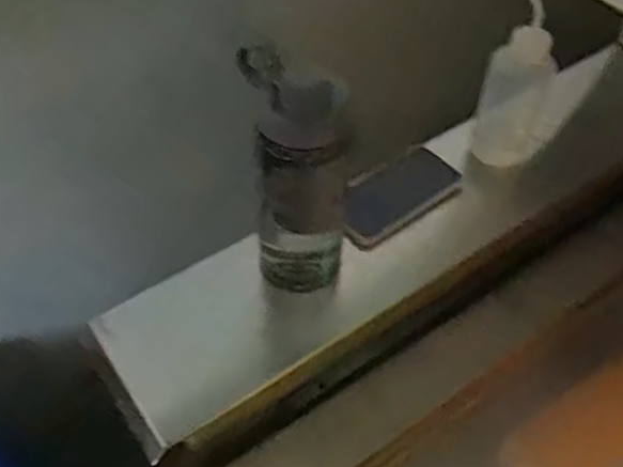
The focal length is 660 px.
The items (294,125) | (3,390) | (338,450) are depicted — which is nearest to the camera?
(294,125)

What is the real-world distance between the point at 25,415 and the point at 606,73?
1.294m

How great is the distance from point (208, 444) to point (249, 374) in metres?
0.082

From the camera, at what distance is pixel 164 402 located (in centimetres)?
67.3

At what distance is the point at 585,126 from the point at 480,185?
11.46 inches

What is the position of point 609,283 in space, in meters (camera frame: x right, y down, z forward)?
(0.388, 0.065, 0.859)

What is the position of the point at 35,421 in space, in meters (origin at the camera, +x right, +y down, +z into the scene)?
(-0.584, 0.398, 1.405)

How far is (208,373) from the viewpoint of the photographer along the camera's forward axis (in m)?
0.695

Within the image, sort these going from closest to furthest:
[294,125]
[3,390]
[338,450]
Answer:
[294,125], [338,450], [3,390]

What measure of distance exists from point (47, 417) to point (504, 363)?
41.47 inches

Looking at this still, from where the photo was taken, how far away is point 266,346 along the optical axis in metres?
0.707

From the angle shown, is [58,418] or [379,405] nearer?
[379,405]

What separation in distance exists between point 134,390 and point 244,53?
350 millimetres

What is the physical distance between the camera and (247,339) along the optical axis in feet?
2.313

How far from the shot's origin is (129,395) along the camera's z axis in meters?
0.633

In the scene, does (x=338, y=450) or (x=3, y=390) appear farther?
(x=3, y=390)

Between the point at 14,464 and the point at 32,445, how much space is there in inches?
1.95

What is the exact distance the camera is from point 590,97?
1044mm

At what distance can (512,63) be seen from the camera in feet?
2.386

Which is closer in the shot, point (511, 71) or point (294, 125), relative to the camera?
point (294, 125)

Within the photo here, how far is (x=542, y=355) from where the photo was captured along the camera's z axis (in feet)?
2.540

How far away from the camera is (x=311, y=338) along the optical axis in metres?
0.723

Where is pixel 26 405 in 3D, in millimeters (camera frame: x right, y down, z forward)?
(-602, 363, 1400)
